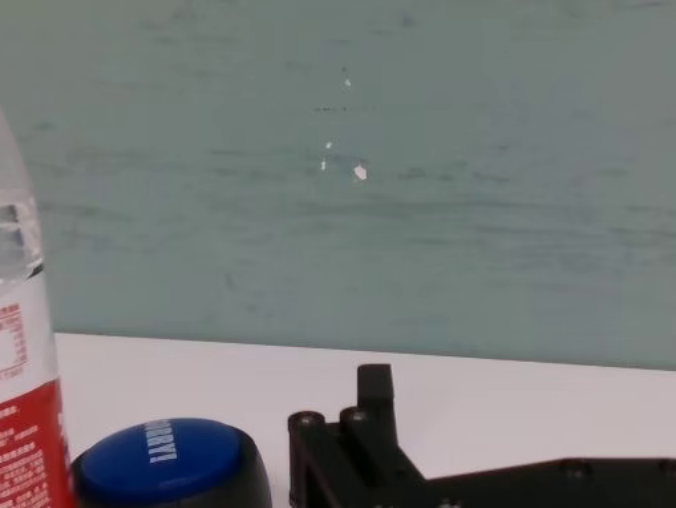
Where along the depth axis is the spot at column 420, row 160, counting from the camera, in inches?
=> about 20.2 in
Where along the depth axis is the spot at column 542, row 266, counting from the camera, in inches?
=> about 19.7 in
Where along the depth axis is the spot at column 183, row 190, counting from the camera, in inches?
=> about 22.7 in
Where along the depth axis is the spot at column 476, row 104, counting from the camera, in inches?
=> about 19.4 in
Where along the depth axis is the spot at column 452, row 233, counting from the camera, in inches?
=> about 20.3 in
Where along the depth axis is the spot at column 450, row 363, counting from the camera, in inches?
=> about 20.5 in
